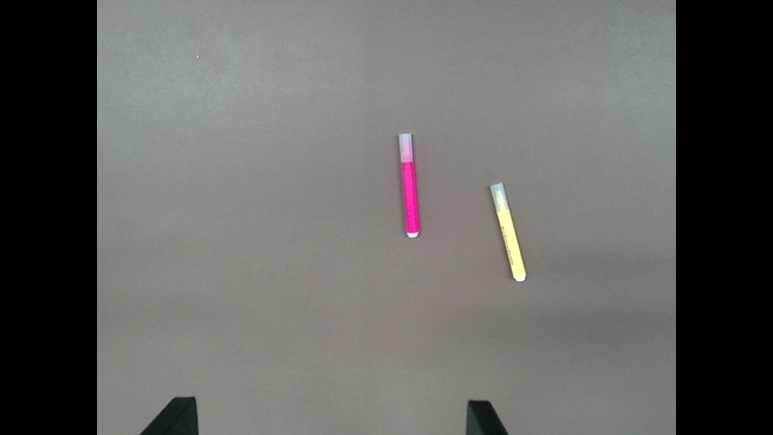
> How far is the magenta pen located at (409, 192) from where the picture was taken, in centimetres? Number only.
59.1
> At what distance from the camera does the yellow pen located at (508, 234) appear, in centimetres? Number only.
59.0
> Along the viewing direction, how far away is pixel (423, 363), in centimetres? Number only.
63.3
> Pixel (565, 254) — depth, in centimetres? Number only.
60.0
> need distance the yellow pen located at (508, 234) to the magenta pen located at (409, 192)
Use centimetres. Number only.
13.8
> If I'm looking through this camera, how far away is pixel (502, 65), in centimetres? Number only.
56.7
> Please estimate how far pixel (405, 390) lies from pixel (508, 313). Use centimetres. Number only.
18.1
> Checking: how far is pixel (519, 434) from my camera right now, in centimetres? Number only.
64.4
